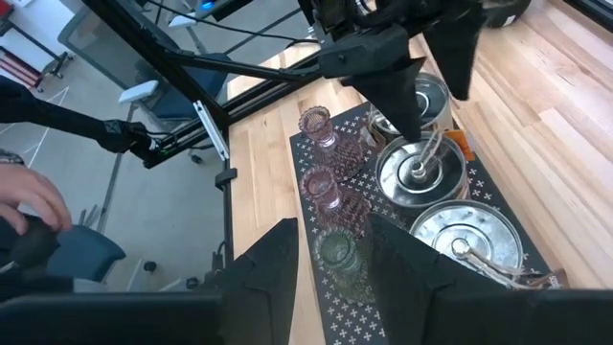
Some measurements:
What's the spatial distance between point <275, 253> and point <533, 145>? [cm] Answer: around 51.6 centimeters
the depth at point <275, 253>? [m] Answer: around 0.074 meters
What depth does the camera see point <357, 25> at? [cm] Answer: around 21.5 centimeters
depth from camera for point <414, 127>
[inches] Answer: around 9.8 inches
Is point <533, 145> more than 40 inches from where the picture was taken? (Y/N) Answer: N
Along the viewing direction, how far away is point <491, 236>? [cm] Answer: around 22.3 centimeters
